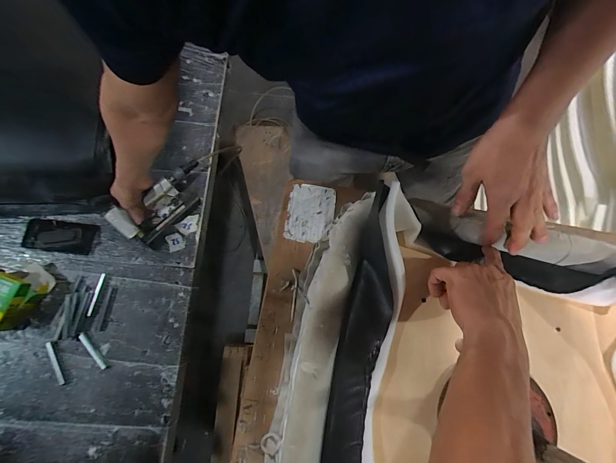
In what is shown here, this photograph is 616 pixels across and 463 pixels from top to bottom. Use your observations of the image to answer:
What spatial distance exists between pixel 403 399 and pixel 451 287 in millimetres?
161

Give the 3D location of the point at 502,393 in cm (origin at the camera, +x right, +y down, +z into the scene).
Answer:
(16.1, 13.4, 24.8)

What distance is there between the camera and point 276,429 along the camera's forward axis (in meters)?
0.395

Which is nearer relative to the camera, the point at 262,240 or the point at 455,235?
the point at 455,235

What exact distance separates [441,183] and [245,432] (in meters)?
0.575

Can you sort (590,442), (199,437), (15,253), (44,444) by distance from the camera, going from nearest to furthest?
1. (590,442)
2. (44,444)
3. (15,253)
4. (199,437)

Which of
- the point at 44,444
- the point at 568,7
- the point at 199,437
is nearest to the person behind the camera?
the point at 568,7

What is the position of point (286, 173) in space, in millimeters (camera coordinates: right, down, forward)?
(-98, -260, 1349)

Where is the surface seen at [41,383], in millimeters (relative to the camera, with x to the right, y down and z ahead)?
(-573, 326, 642)

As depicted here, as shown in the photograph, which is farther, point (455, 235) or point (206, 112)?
point (206, 112)

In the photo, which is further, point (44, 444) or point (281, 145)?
point (281, 145)

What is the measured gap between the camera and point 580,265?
436mm

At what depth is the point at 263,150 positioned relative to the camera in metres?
1.363

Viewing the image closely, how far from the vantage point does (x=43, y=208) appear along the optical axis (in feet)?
2.430

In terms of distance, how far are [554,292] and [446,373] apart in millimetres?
201

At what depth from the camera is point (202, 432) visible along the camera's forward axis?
127.0 centimetres

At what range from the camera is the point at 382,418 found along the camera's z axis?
379mm

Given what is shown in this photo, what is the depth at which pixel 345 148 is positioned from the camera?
22.93 inches

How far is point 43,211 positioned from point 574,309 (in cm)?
109.3

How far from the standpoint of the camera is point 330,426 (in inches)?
14.76

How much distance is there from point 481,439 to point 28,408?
2.891 ft

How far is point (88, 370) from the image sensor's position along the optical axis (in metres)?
0.673

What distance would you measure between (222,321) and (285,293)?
101.5cm
